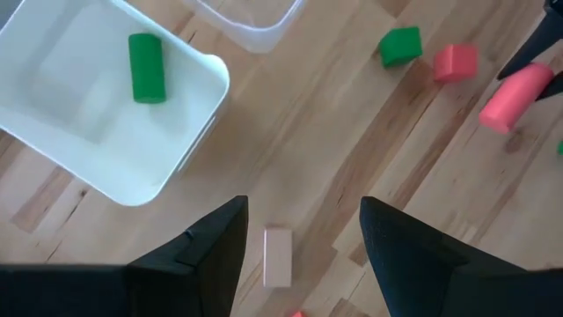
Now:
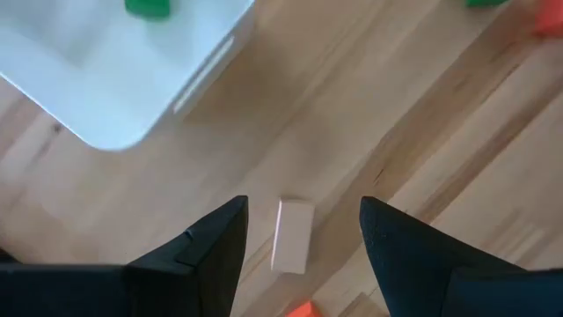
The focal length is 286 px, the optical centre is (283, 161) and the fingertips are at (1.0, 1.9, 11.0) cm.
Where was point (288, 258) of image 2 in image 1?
[276, 276]
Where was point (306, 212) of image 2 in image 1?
[286, 236]
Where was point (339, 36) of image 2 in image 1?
[294, 97]
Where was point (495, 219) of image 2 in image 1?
[437, 222]
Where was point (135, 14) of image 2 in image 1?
[141, 104]
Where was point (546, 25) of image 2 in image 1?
[442, 76]
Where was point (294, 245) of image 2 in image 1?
[280, 264]
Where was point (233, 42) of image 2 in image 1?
[216, 116]
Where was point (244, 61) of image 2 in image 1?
[225, 126]
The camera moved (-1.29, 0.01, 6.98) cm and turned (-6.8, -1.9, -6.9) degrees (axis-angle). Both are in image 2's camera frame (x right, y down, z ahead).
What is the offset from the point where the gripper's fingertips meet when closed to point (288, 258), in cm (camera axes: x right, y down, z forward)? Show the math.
Same point in image 1: (276, 276)
Lens distortion: small
With the camera's turn undone = (276, 276) rotated by (6.8, 1.9, 6.9) degrees = (274, 237)
Parallax in y = 237 − 258 = -21 px
Pixels from centre = 237 − 161 = 76 px
Depth = (focal length × move down − pixels from centre × move ahead) ÷ parallax = (286 × 0.01 − 76 × 6.98) ÷ (-21) = (2.86 − 530.48) ÷ (-21) = -527.62 ÷ (-21) = 25.1 cm
Right of the camera = (x − centre x) × depth ÷ focal length = (288 − 283) × 25.1 ÷ 286 = 0.4 cm
Down from the camera = (y − centre y) × depth ÷ focal length = (258 − 161) × 25.1 ÷ 286 = 8.5 cm
From the fingertips = (right, down, depth) − fingertips = (0.4, 8.5, 25.1) − (1.0, 1.9, 11.0) = (-0.6, 6.6, 14.1) cm
Between the fingers? no
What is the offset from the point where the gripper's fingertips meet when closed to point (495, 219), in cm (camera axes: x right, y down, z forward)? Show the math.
Same point in image 1: (437, 222)
Lens distortion: small
With the camera's turn undone = (437, 222) rotated by (6.8, 1.9, 6.9) degrees = (439, 206)
Parallax in x = 439 − 495 = -56 px
Pixels from centre = 439 − 283 = 156 px
Depth = (focal length × move right − pixels from centre × move ahead) ÷ parallax = (286 × (-1.29) − 156 × 6.98) ÷ (-56) = (-368.94 − 1088.88) ÷ (-56) = -1457.82 ÷ (-56) = 26.0 cm
Right of the camera ≈ 19.6 cm
Down from the camera ≈ 5.4 cm
From the fingertips = (right, down, depth) − fingertips = (19.6, 5.4, 26.0) − (1.0, 1.9, 11.0) = (18.6, 3.5, 15.0) cm
Between the fingers? no
